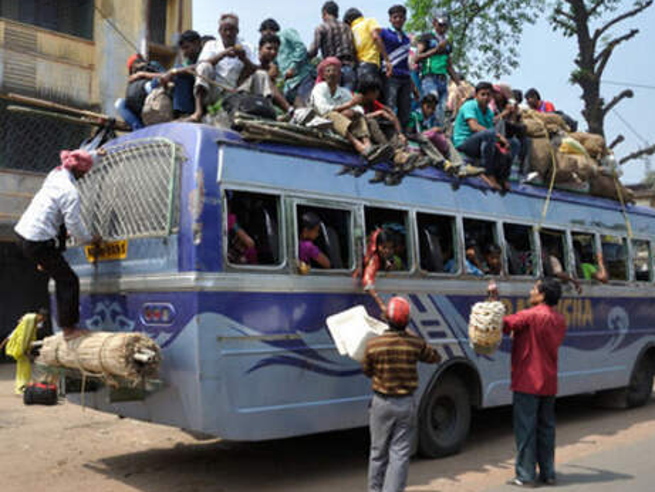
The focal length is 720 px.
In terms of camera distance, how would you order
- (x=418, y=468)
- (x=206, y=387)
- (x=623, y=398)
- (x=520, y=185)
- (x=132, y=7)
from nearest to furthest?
(x=206, y=387)
(x=418, y=468)
(x=520, y=185)
(x=623, y=398)
(x=132, y=7)

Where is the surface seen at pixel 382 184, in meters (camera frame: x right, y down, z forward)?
(0.53, -0.59, 6.97)

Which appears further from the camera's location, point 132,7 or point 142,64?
point 132,7

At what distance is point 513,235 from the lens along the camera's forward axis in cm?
842

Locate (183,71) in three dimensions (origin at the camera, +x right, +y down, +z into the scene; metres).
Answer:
(-1.32, -1.60, 6.66)

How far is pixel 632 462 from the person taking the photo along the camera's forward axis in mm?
6979

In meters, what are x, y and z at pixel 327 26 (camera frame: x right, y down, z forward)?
(0.00, -2.76, 9.13)

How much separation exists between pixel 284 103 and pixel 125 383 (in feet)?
11.5

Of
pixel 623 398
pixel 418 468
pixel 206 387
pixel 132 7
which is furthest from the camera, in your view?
pixel 132 7

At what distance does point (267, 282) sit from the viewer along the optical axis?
576 centimetres

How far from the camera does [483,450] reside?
25.4ft

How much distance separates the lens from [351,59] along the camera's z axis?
9.10 m

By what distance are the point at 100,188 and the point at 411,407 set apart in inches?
135

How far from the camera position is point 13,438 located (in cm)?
845

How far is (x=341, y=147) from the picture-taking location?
6.77 m

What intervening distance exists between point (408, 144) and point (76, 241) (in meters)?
3.51

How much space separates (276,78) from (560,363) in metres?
4.92

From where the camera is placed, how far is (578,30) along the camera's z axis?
61.1ft

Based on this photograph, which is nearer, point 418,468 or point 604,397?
point 418,468

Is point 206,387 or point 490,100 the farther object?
point 490,100

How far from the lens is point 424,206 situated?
7.33m

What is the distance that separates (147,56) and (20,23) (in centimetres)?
345
